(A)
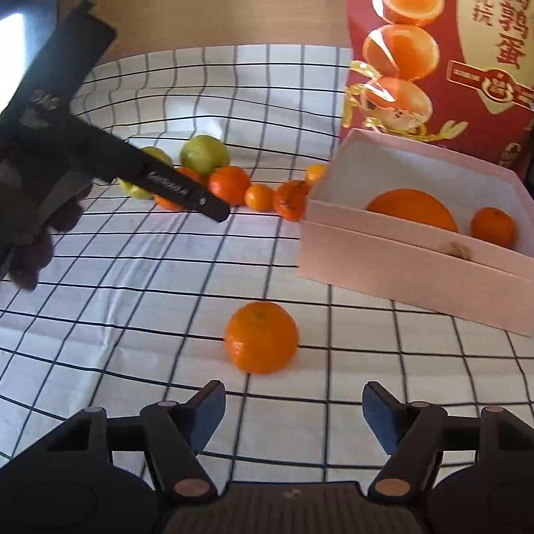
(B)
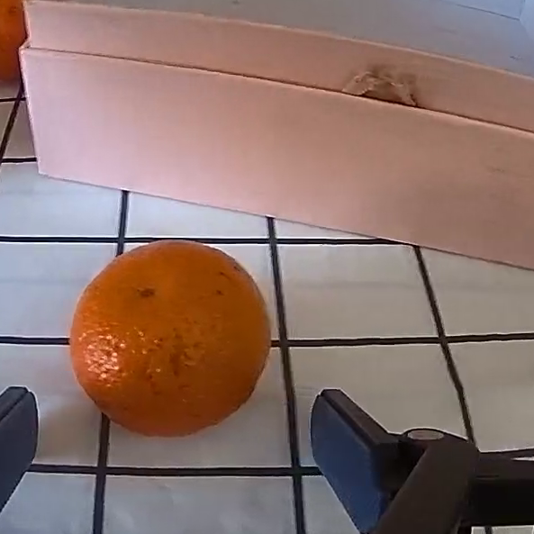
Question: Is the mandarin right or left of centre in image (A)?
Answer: Right.

